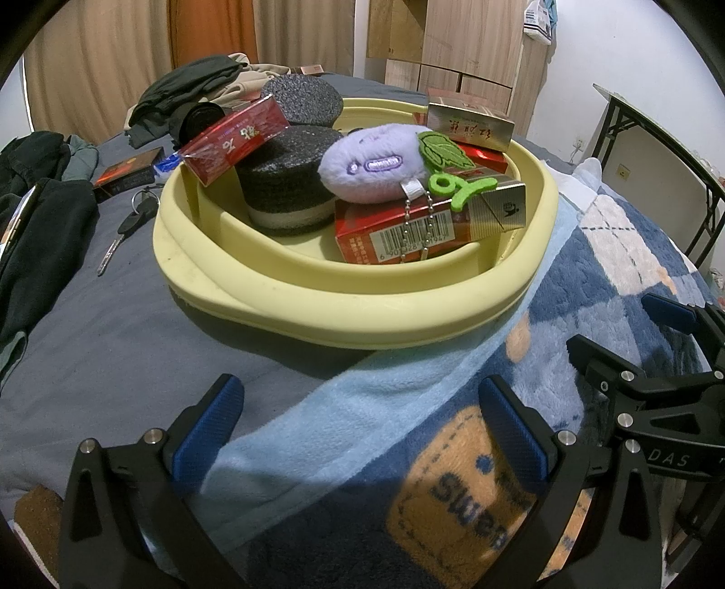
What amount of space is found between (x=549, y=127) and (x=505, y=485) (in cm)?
200.1

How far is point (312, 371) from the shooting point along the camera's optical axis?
119 millimetres

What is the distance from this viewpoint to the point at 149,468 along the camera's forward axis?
50 millimetres

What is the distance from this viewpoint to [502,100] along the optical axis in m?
1.100

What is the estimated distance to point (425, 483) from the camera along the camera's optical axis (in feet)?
0.310

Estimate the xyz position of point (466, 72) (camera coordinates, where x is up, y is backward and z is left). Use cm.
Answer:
(131.6, -113.3, -63.2)

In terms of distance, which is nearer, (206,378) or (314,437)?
(314,437)

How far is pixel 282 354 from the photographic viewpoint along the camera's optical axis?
125 millimetres

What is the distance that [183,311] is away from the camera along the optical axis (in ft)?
0.449

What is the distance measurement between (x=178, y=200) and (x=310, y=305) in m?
0.117

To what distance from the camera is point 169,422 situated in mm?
102

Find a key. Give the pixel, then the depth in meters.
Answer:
[125,231], 0.159 meters

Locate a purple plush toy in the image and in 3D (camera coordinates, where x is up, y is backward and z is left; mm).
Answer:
(372, 170), at (51, -103, -6)

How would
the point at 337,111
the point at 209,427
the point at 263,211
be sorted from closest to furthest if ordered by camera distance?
the point at 209,427, the point at 263,211, the point at 337,111

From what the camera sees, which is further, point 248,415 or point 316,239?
point 316,239

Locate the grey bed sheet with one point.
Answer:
(113,345)

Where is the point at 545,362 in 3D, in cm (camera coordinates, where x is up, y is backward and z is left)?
(-3.5, -13.0, -10.6)

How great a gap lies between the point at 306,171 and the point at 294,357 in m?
0.090

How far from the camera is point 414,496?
91mm

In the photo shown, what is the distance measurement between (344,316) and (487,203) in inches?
2.94
